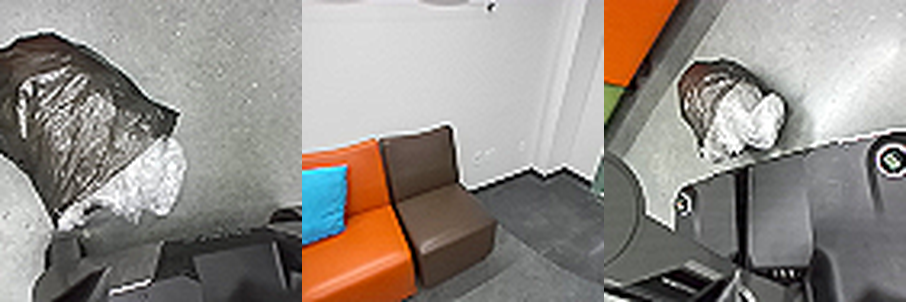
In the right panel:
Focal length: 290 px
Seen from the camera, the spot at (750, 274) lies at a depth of 44 cm.
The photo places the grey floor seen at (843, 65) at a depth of 81 cm.
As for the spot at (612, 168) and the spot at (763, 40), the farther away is the spot at (763, 40).
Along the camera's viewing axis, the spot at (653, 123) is 140 cm out.
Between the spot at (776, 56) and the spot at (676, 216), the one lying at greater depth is the spot at (776, 56).
